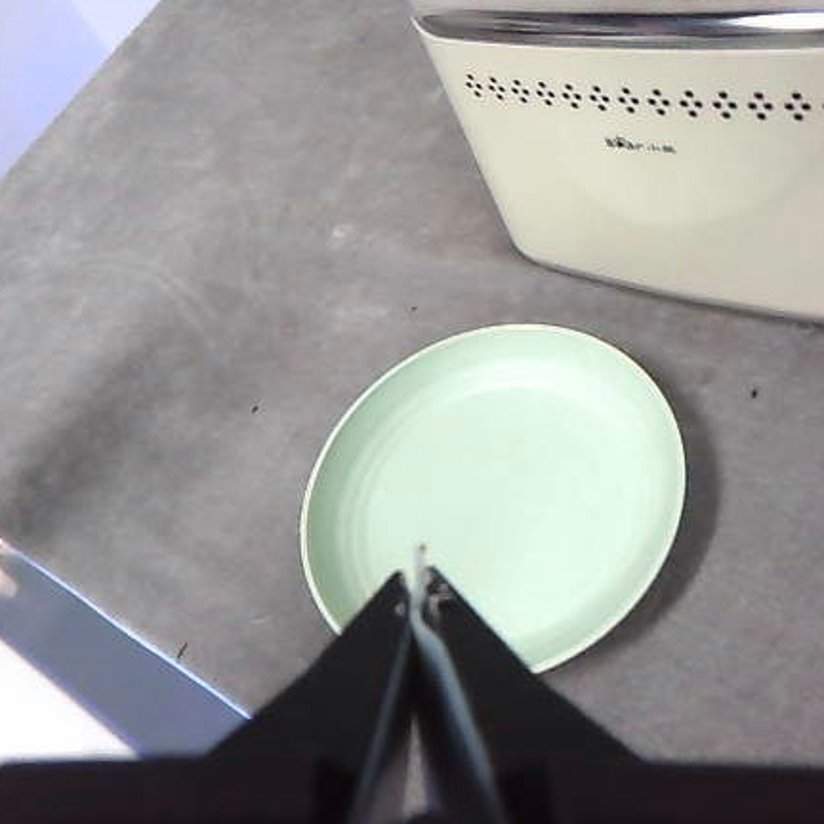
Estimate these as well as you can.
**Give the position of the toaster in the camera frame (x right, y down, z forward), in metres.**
(0.136, -0.109, 0.331)

